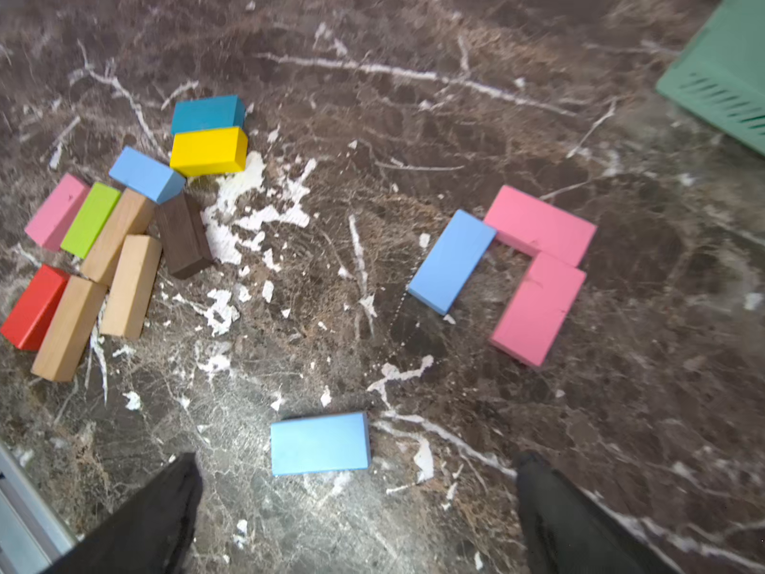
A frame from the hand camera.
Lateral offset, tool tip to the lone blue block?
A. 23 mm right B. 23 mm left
B
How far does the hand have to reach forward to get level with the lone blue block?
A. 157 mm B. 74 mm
B
